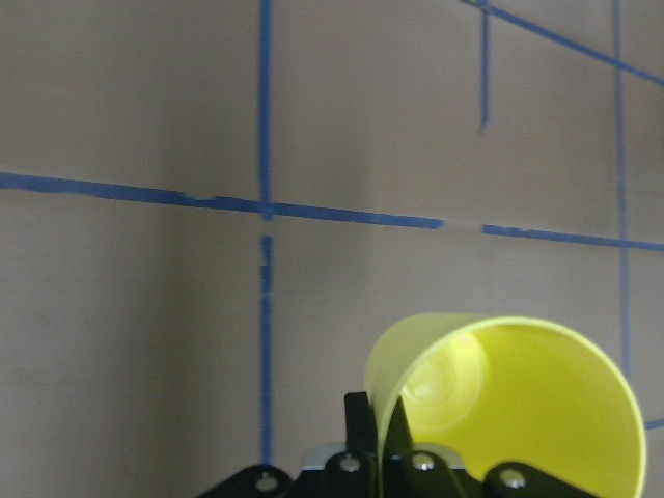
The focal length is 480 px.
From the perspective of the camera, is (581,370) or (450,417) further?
(450,417)

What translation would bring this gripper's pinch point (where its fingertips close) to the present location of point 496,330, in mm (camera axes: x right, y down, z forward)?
(52, -26, 32)

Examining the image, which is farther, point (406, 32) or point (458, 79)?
point (458, 79)

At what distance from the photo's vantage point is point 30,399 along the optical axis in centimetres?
30.9

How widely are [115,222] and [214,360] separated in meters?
0.124

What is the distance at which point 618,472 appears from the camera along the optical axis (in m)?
0.153

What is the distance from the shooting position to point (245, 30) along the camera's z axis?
37.9 centimetres

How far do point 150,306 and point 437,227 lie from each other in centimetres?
27.3

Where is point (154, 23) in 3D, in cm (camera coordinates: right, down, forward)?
(-13.0, -16.3, 34.5)

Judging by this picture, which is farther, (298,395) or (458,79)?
(458,79)

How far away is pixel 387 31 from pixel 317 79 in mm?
93

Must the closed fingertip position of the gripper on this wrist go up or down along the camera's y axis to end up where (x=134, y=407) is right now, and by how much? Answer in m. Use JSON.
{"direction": "down", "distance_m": 0.053}

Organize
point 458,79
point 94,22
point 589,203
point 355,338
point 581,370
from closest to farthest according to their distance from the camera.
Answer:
point 581,370
point 94,22
point 355,338
point 458,79
point 589,203

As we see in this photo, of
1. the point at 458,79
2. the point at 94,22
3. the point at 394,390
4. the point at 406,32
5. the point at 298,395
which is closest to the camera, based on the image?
the point at 394,390

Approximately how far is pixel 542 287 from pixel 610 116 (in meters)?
0.257

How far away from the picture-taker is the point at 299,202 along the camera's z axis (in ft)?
1.315

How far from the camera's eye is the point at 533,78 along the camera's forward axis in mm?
547

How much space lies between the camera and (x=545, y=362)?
177 millimetres

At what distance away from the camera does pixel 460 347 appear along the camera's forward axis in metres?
0.210

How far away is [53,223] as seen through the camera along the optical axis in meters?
0.315

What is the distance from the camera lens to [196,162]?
0.360 m

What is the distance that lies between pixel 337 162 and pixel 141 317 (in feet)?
0.665

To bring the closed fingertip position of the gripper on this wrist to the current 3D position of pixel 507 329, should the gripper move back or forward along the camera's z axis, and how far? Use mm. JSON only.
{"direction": "forward", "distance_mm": 24}

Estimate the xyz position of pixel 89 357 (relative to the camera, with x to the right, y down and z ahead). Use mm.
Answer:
(-166, 72, 326)

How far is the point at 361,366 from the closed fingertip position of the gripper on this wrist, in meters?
0.273

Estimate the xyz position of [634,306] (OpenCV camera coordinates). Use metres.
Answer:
(0.396, 0.074, 0.634)

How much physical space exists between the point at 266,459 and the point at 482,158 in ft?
1.174
